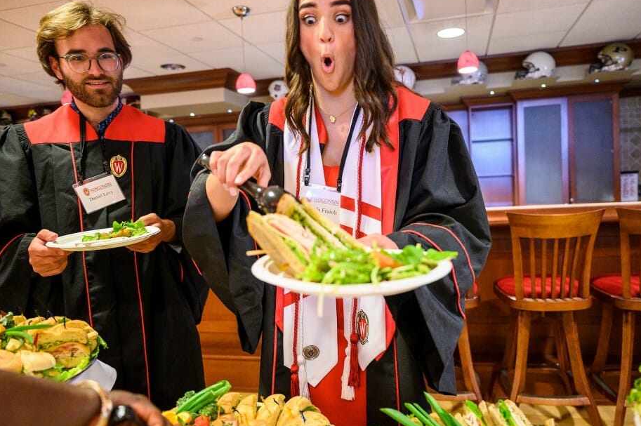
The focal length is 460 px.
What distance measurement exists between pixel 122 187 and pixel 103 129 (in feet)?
0.76

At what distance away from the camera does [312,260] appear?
0.71m

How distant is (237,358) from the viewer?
11.3 feet

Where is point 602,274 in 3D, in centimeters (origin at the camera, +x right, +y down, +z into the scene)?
(186, 41, 300)

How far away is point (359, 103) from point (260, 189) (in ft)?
1.54

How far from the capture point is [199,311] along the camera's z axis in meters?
1.89

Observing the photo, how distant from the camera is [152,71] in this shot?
6.92 meters

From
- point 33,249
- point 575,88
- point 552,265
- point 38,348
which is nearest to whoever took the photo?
point 38,348

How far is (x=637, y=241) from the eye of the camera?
116 inches

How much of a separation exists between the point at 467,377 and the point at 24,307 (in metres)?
2.29

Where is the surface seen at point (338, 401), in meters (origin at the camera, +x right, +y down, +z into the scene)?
(0.05, 0.51, 1.26)

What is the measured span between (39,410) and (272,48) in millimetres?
5834

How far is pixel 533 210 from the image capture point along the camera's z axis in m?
3.34

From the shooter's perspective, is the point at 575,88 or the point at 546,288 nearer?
the point at 546,288

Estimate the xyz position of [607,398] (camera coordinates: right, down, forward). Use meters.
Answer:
(1.78, 1.15, 2.83)

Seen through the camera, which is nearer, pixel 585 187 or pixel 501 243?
pixel 501 243

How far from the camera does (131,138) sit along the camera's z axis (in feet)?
5.91

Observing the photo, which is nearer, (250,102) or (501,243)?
(250,102)

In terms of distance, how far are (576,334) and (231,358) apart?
229cm

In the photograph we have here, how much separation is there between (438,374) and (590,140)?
267 inches

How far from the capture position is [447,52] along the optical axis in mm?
6387

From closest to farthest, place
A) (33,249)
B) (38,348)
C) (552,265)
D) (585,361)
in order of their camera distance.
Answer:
(38,348) < (33,249) < (552,265) < (585,361)

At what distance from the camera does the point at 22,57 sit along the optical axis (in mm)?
5746
